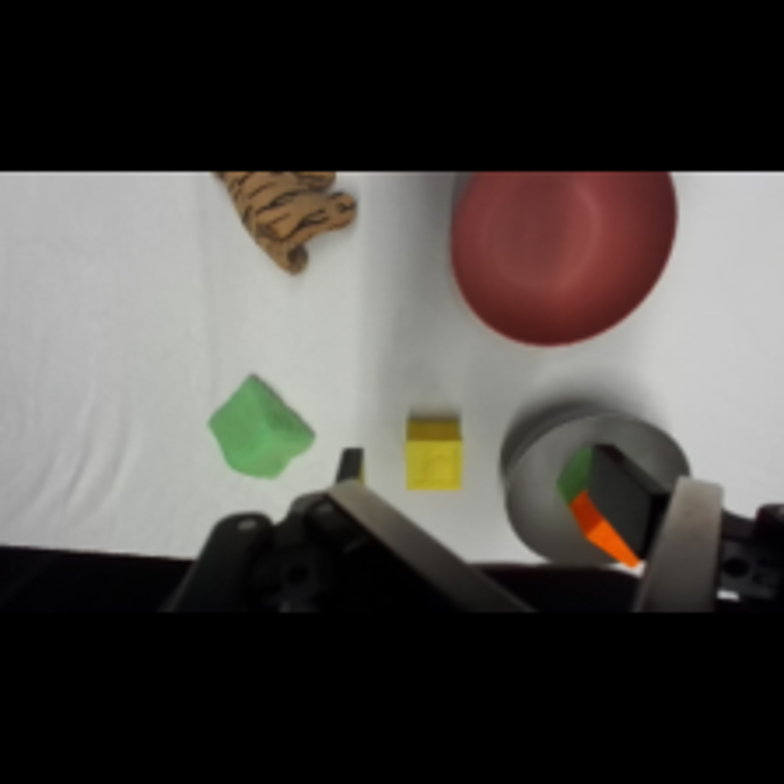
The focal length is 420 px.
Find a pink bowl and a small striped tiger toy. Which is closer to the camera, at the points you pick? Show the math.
Pink bowl: at (540, 257), depth ≈ 39.4 cm
Small striped tiger toy: at (281, 211), depth ≈ 33.0 cm
Comparison: 33.0 < 39.4
Answer: small striped tiger toy
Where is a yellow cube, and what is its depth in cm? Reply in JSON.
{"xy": [435, 449], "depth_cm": 42.1}
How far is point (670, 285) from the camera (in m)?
0.402
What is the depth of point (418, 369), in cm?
44.5
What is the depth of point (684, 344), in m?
0.422
